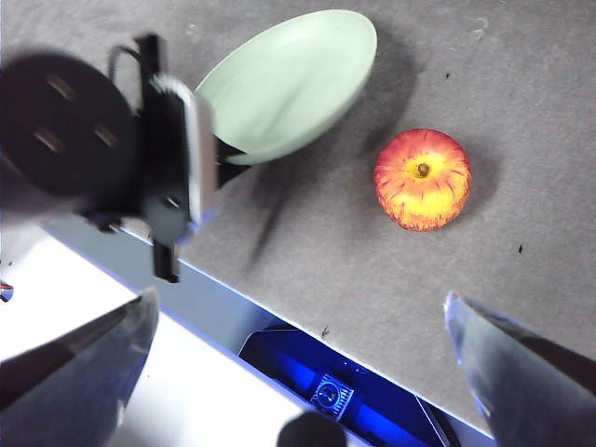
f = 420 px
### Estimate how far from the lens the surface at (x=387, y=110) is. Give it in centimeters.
39 cm

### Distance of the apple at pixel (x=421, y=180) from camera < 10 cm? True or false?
false

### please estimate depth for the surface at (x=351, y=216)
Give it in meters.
0.37 m

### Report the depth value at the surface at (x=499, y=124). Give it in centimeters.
34 cm

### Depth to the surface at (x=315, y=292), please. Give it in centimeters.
36 cm

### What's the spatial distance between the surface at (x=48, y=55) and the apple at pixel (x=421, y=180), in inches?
9 in

